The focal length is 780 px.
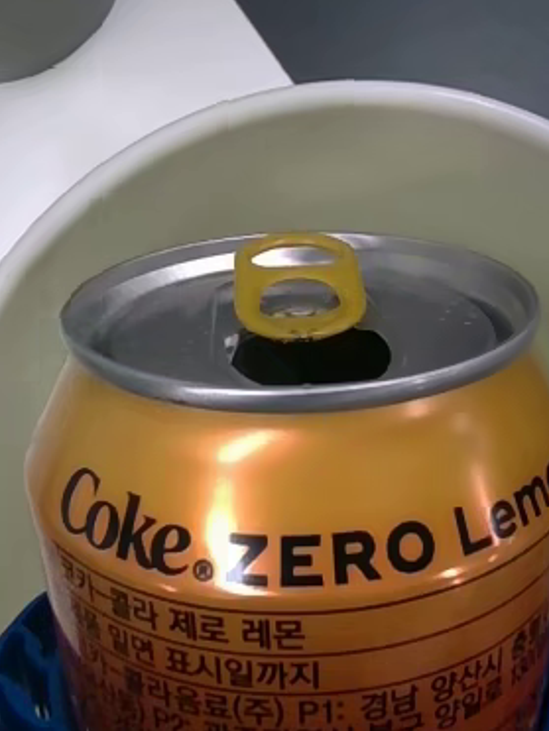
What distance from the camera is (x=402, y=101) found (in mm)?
172

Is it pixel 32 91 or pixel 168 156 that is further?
pixel 32 91

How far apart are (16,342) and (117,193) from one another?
0.05m

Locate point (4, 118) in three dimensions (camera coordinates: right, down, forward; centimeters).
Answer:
(-14.5, -13.3, 41.5)

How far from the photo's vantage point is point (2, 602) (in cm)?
20.2

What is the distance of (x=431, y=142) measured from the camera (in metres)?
0.19

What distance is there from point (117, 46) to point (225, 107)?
0.28m

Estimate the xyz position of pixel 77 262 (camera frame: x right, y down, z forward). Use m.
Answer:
(-0.047, -0.025, 0.187)

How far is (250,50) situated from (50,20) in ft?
0.34

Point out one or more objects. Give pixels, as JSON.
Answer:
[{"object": "can", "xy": [305, 555]}]

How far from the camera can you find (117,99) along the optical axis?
0.41 metres

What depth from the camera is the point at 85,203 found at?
0.17 meters

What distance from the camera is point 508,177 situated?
0.19 m

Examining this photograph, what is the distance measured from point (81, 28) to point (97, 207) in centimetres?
27.1

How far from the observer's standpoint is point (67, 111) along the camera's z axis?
415 millimetres

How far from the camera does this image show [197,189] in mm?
195
